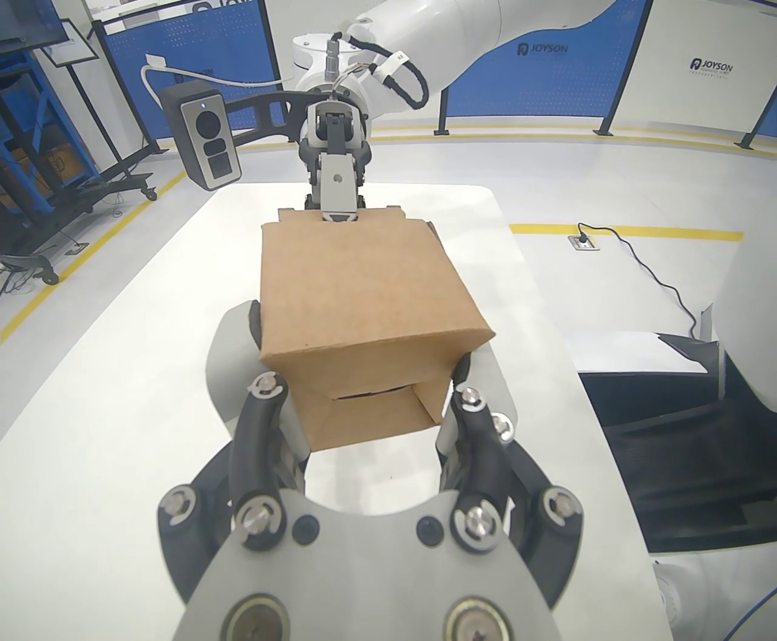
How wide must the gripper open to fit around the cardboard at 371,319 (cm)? 8.3 centimetres.
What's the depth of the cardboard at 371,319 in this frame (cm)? 11.1 centimetres.
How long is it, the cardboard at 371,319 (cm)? 12.9 centimetres.
